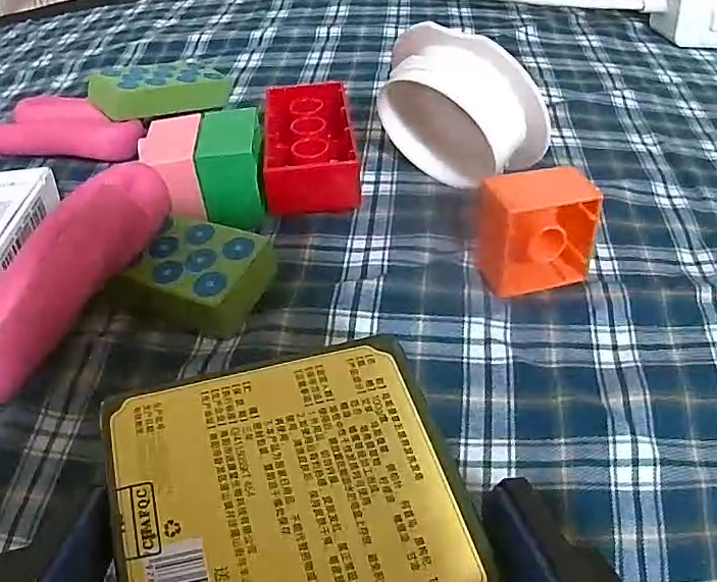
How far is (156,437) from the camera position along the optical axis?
0.112 m

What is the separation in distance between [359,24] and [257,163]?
7.53 inches

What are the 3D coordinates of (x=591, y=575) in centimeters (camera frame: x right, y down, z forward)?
(3.6, 4.2, 8.3)

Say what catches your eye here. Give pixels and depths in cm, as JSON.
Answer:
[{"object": "yellow tin", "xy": [295, 517], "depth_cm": 10.3}]

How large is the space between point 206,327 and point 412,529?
96mm

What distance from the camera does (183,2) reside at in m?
0.412

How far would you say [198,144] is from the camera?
0.657 ft

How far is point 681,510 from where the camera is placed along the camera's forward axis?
13.3 cm

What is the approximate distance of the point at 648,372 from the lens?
0.163 m

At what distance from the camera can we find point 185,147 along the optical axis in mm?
200

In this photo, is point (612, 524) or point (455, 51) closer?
point (612, 524)

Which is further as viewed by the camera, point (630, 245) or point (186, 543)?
point (630, 245)

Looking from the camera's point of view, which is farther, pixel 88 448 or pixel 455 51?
pixel 455 51

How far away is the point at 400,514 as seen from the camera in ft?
0.341

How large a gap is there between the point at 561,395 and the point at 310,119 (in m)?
0.134

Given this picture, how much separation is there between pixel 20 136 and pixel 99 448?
0.572ft

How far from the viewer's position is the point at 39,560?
0.262ft

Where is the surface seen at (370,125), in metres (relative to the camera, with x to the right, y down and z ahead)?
(0.006, -0.070, 0.262)
